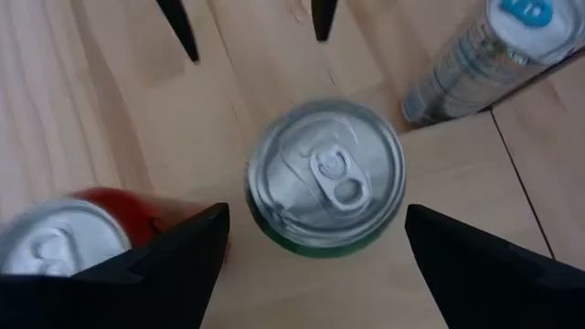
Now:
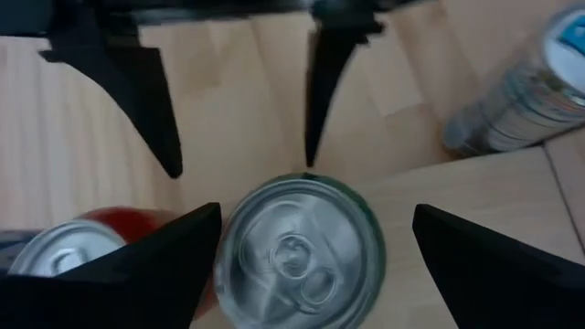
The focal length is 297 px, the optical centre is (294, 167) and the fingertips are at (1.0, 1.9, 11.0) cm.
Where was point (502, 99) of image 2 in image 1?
[455, 65]
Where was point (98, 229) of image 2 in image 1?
[90, 210]
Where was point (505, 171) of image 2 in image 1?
[461, 135]
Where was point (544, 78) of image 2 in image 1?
[490, 41]
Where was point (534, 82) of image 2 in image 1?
[482, 46]
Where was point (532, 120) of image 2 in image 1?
[482, 83]
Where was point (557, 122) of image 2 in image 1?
[503, 83]
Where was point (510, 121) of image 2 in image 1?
[464, 85]
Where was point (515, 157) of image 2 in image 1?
[469, 123]
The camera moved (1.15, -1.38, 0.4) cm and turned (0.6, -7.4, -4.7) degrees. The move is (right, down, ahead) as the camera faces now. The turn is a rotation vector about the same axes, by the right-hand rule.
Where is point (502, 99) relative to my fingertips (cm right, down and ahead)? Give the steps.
Same point in image 1: (455, 65)
Lens distortion: small
With the camera's turn undone = (455, 65) rotated by (-0.6, 7.4, 4.7) degrees = (517, 76)
Shift in y = 76 - 99 = -23 px
Pixels from centre = 76 - 167 = -91 px
Depth = (focal length × move down - pixels from centre × move ahead) / shift = (297 × (-1.38) - (-91) × 0.4) / (-23) = (-409.86 - (-36.4)) / (-23) = -373.46 / (-23) = 16.2 cm
Right of the camera = (x - centre x) × depth / focal length = (502 - 294) × 16.2 / 297 = 11.3 cm
Down from the camera = (y - centre y) × depth / focal length = (99 - 167) × 16.2 / 297 = -3.7 cm
From the fingertips = (right, down, depth) - fingertips = (11.3, -3.7, 16.2) - (1.0, 1.9, 11.0) = (10.3, -5.6, 5.2) cm
If I closed now, would that point be between the fingertips? no
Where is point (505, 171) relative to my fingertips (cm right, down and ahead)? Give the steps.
Same point in image 1: (461, 135)
Lens distortion: small
With the camera's turn undone = (461, 135) rotated by (-0.6, 7.4, 4.7) degrees = (518, 152)
Shift in y = 152 - 171 = -19 px
Pixels from centre = 152 - 167 = -15 px
Depth = (focal length × move down - pixels from centre × move ahead) / shift = (297 × (-1.38) - (-15) × 0.4) / (-19) = (-409.86 - (-6)) / (-19) = -403.86 / (-19) = 21.3 cm
Right of the camera ≈ 15.3 cm
Down from the camera ≈ 0.3 cm
From the fingertips = (right, down, depth) - fingertips = (15.3, 0.3, 21.3) - (1.0, 1.9, 11.0) = (14.3, -1.6, 10.3) cm
If I closed now, would that point be between the fingertips? no
